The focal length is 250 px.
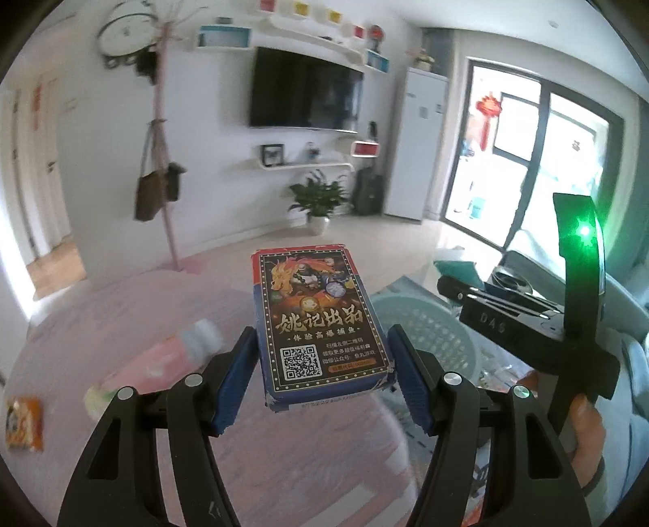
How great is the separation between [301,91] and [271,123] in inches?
14.32

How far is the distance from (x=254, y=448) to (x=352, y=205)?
2542mm

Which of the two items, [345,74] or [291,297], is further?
[345,74]

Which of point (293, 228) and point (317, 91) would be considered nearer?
point (317, 91)

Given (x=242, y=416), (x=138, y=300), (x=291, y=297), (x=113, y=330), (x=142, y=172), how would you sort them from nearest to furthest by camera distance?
(x=291, y=297) → (x=242, y=416) → (x=113, y=330) → (x=138, y=300) → (x=142, y=172)

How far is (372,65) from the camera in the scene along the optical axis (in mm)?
1768

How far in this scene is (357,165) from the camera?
2336 millimetres

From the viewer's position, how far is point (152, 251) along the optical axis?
4.681ft

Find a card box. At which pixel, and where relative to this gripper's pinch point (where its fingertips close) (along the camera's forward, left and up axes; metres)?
(321, 324), offset (-0.022, 0.001, 0.010)

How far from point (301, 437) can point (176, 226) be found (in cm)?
171.3

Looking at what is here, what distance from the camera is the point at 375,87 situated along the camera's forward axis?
1969mm

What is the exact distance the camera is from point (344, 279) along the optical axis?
12.8cm

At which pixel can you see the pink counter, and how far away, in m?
[122,308], 0.270 m

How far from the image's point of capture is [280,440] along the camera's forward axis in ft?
0.60

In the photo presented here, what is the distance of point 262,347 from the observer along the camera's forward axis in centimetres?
10.0

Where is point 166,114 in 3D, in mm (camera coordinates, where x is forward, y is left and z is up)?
(1072, 959, 934)

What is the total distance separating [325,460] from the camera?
0.554 ft

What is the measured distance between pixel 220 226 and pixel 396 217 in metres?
1.87

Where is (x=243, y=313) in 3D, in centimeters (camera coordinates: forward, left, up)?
(30.4, 10.4, -5.8)
